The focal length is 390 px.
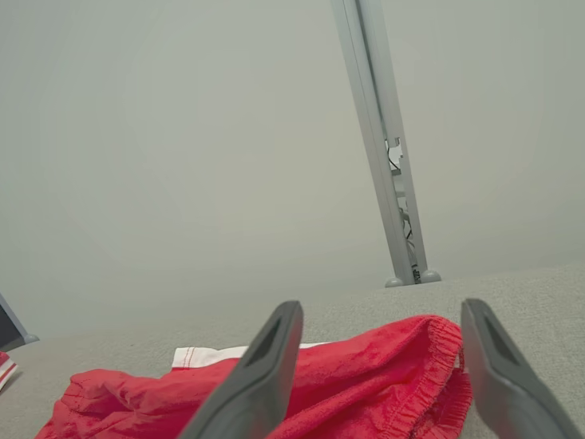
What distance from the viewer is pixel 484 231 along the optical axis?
26.58 inches

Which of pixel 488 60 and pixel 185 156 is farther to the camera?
pixel 185 156

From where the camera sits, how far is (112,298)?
0.968 m

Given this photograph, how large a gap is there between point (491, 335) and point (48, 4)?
0.922 meters

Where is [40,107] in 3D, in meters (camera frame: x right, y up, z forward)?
(-0.467, 0.209, 0.852)

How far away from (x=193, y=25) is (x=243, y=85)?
12.1 cm

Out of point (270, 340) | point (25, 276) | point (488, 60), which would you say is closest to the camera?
point (270, 340)

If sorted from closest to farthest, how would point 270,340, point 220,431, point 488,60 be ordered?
point 220,431, point 270,340, point 488,60

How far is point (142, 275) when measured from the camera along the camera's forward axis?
0.921 meters

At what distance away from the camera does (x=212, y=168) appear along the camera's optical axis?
0.789 meters

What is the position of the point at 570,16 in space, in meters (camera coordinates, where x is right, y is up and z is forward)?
(0.406, 0.305, 0.527)

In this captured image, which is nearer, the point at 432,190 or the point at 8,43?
the point at 432,190

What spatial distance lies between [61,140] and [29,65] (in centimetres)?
13.8

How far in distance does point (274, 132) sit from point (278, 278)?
0.958 ft

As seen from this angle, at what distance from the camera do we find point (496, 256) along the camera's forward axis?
0.681 metres

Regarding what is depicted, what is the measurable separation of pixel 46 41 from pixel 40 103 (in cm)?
11.5

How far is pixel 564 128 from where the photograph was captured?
1.888 ft

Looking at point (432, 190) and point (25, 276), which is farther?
point (25, 276)

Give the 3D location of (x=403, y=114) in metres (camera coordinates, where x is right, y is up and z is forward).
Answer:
(0.186, 0.179, 0.658)

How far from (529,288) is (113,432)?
1.196ft

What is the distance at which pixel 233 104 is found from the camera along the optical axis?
0.739m

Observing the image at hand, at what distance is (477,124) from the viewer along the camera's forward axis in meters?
0.622

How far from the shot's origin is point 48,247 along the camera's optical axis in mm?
967
